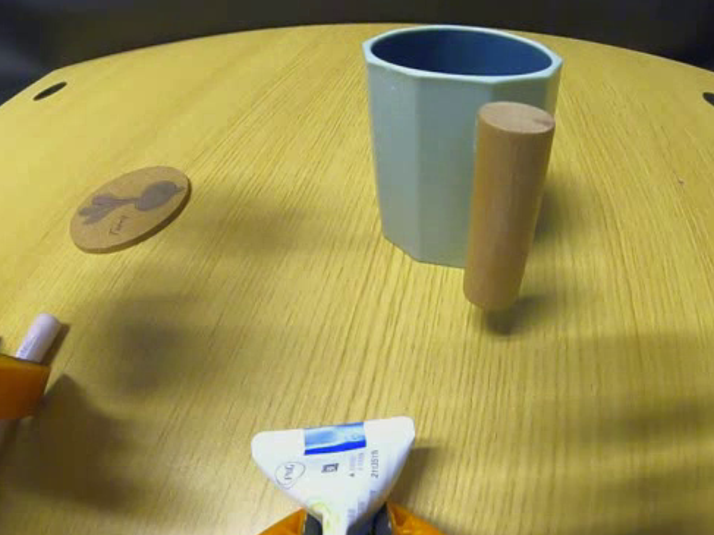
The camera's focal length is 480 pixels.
please estimate depth for the point at (694, 232) Answer: Maybe 8.5 inches.
If you stretched a string from the point at (330, 409) straight to the point at (384, 438), how long would it be? Answer: About 1.5 inches.
Report the depth value at the point at (685, 425). Answer: Estimated at 5.6 inches.
What depth does the camera see the point at (626, 471) at? Answer: The point at (626, 471) sits about 5.2 inches away.
